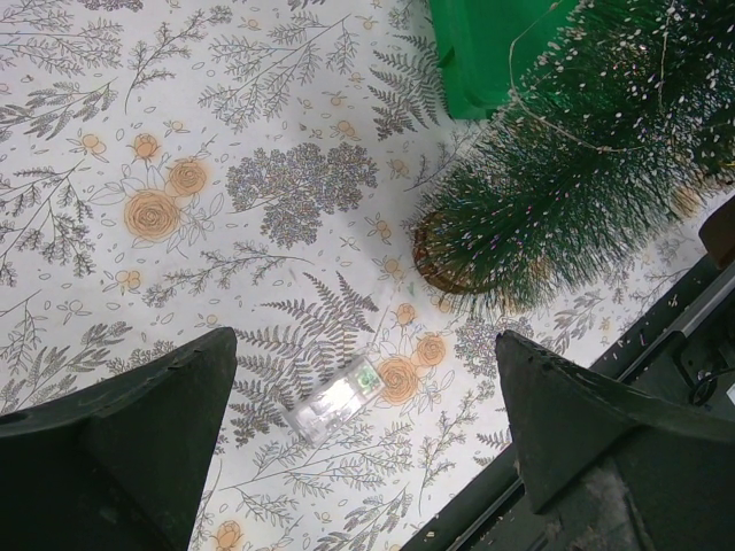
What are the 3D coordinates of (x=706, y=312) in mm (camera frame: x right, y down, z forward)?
(381, 37, 499)

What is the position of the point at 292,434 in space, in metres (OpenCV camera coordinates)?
(-0.061, 0.123, 0.354)

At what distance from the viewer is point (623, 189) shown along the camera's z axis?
0.228 m

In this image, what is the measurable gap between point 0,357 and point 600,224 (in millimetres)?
395

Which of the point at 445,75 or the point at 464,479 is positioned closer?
the point at 464,479

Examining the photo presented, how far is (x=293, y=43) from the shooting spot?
0.398 m

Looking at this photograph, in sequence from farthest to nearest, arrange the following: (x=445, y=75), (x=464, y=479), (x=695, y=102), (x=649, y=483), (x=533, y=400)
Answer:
(x=445, y=75) → (x=464, y=479) → (x=695, y=102) → (x=533, y=400) → (x=649, y=483)

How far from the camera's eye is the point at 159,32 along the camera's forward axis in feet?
1.194

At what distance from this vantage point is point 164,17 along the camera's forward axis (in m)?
0.367

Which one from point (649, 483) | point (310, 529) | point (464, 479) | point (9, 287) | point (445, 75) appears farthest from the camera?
point (445, 75)

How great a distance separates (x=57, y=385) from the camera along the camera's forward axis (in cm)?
31.1

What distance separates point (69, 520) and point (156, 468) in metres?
0.026

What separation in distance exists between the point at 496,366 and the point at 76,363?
0.342 m

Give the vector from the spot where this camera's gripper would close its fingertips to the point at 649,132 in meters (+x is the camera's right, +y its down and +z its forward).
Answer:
(0.128, -0.085, 0.049)

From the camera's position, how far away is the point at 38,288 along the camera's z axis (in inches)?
12.42

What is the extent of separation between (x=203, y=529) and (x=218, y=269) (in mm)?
194

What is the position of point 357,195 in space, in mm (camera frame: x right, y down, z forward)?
(-10, -74, 396)

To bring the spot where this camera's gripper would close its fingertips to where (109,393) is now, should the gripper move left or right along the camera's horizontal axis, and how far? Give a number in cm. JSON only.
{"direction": "left", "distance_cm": 5.0}

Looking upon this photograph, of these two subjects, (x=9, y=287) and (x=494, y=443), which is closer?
(x=9, y=287)

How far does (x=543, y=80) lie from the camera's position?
0.206 m

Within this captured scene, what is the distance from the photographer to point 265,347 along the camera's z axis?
1.170ft

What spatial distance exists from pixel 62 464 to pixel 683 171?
25.0 cm

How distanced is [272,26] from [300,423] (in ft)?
1.115

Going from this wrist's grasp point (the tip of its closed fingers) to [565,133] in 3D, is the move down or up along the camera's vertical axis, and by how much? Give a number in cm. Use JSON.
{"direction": "up", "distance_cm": 9.1}

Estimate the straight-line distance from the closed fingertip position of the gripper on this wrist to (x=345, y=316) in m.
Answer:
0.231

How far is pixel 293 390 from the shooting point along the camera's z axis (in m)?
0.358
